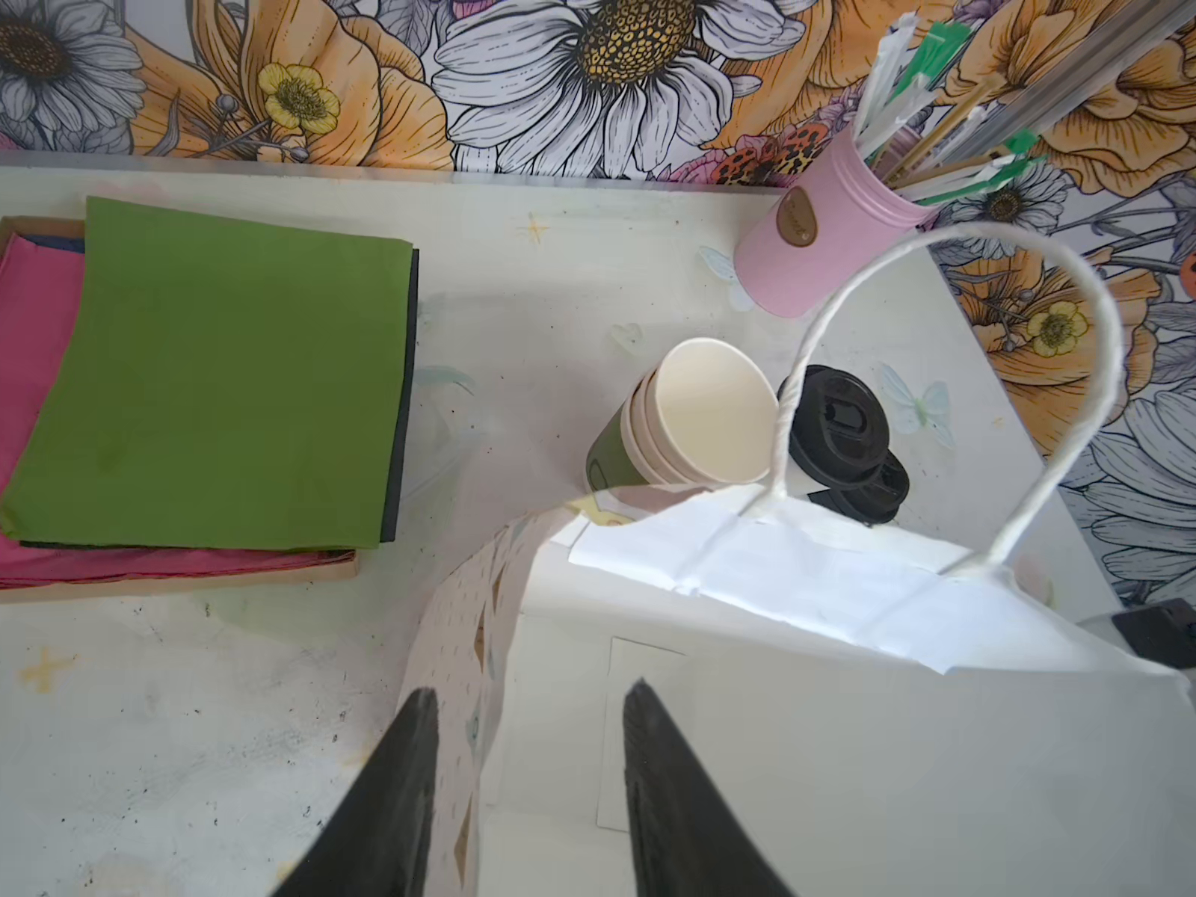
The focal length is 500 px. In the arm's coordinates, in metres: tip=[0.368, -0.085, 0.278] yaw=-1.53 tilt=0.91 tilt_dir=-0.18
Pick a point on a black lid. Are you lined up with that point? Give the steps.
Black lid: pixel (838, 427)
Spot straight below the gripper: (418, 685)
Gap right in the image ≈ 0.266 m
Gap up in the image ≈ 0.150 m
Image right, in the arm's axes = (cos(yaw), sin(yaw)) = (cos(-1.53), sin(-1.53)) = (0.041, -0.999)
Image up, in the arm's axes = (-sin(yaw), cos(yaw)) = (0.999, 0.041)
Move = gap right * image right + gap up * image up = 0.266 * (0.041, -0.999) + 0.150 * (0.999, 0.041) = (0.161, -0.260) m
Target = tip + move = (0.368, -0.085) + (0.161, -0.260) = (0.529, -0.345) m
Distance to move = sqrt(0.161^2 + (-0.260)^2) = 0.306 m
Lined up (within 0.02 m)? 0.306 >= 0.02, so no
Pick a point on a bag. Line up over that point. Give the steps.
Bag: pixel (788, 618)
Spot straight below the gripper: (418, 685)
Gap right in the image ≈ 0.111 m
Gap up in the image ≈ 0.022 m
Image right, in the arm's axes = (cos(yaw), sin(yaw)) = (cos(-1.53), sin(-1.53)) = (0.041, -0.999)
Image up, in the arm's axes = (-sin(yaw), cos(yaw)) = (0.999, 0.041)
Move = gap right * image right + gap up * image up = 0.111 * (0.041, -0.999) + 0.022 * (0.999, 0.041) = (0.027, -0.110) m
Target = tip + move = (0.368, -0.085) + (0.027, -0.110) = (0.395, -0.195) m
Distance to move = sqrt(0.027^2 + (-0.110)^2) = 0.113 m
Lined up to begin with (within 0.02 m)? 0.113 >= 0.02, so no
